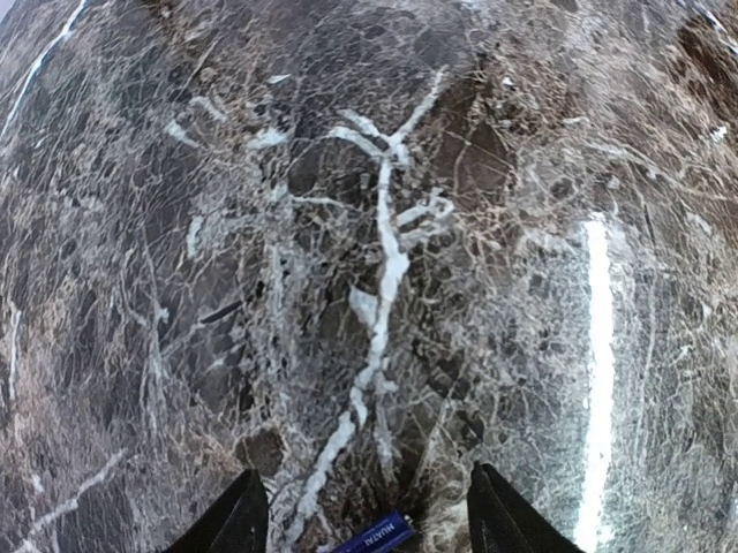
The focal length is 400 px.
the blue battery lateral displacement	Right: 0.8 cm
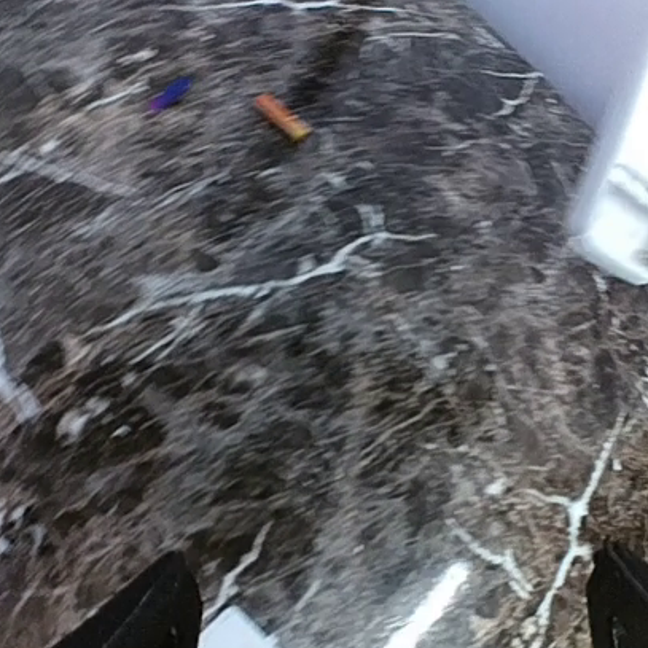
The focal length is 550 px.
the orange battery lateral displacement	Left: 8.4 cm
